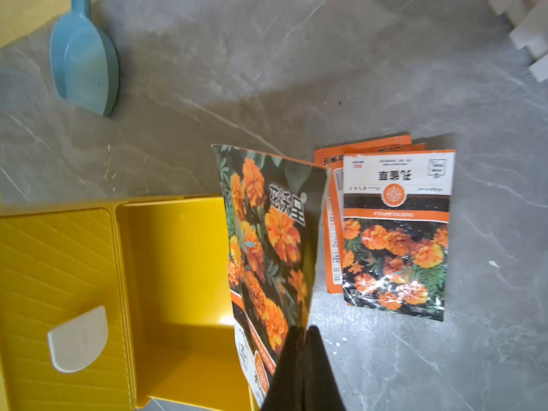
Prompt: How far does the spot at <427, 340> lie from the point of view of this shot?
Response: That's 26.2 cm.

Prompt: At what distance from the camera does the spot at <28, 113> appear?
Response: It's about 51.8 cm away.

Prompt: I need to know which of the spot at <26, 235> and the spot at <448, 212> is farther from the camera.
Response: The spot at <448, 212> is deeper.

Prompt: What distance is the spot at <39, 116> from the camera at?
Response: It's roughly 50.6 cm from the lens.

